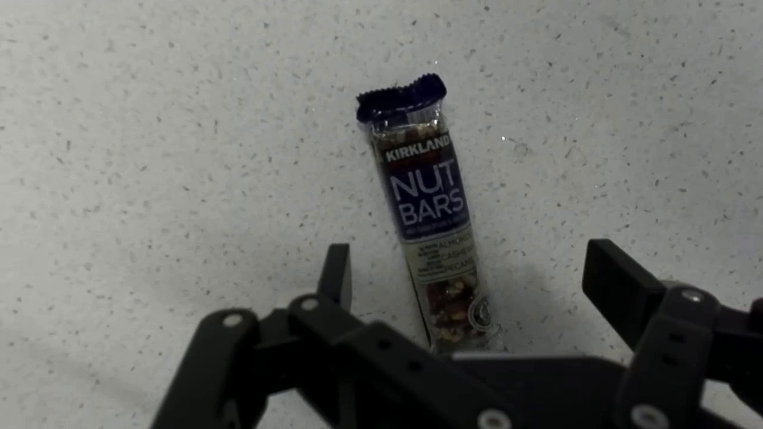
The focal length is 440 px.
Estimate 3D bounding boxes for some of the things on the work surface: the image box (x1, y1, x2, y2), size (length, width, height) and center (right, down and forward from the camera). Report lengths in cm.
1. Kirkland nut bar: [357, 74, 491, 353]; [13.4, 3.7, 2.0]; [2.4, 0.4, 21.4] cm

